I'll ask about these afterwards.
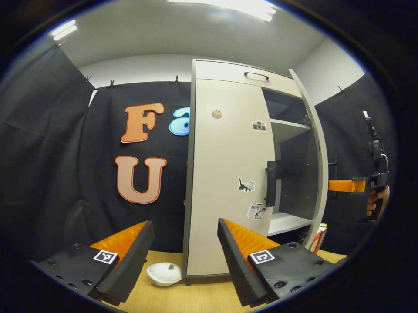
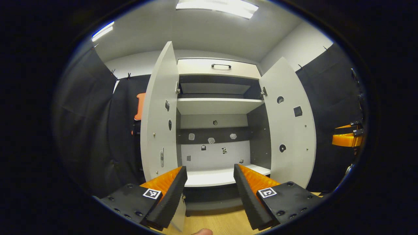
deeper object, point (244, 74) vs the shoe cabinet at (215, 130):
The shoe cabinet at (215, 130)
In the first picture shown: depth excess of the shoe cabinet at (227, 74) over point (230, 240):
0.36 m
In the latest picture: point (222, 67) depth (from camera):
0.53 m
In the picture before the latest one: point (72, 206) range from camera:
0.42 m
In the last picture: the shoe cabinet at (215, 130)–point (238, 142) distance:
0.20 m
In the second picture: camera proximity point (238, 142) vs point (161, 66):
Point (161, 66)
